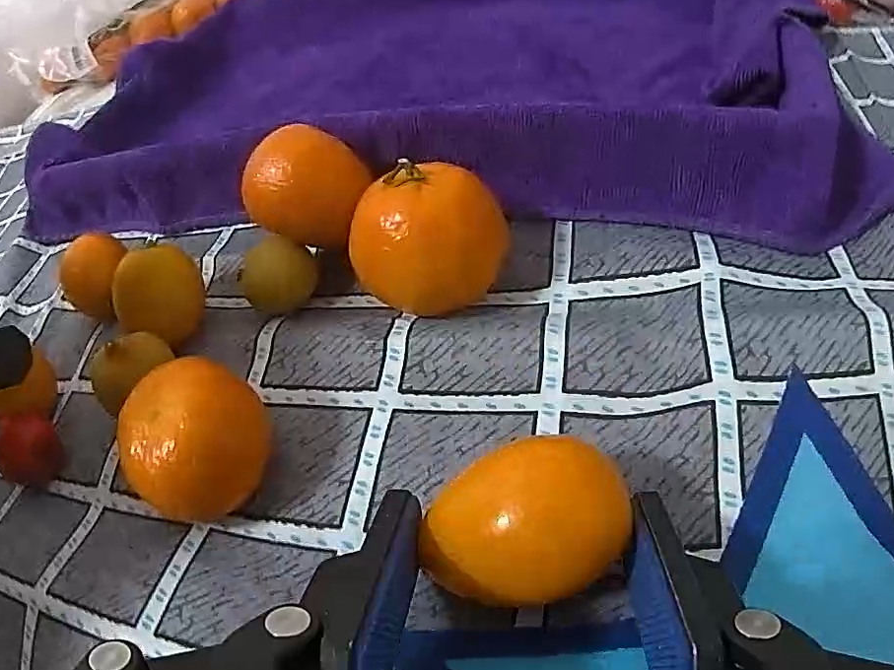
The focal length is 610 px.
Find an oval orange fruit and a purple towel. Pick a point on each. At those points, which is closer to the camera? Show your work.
Oval orange fruit: pixel (431, 236), depth ≈ 15.0 cm
Purple towel: pixel (660, 86), depth ≈ 22.9 cm
Compare the depths: 15.0 < 22.9
Answer: oval orange fruit
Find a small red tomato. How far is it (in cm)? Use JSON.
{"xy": [31, 455], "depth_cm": 13.8}
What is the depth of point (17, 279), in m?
0.217
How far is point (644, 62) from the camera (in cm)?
24.5
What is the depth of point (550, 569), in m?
0.099
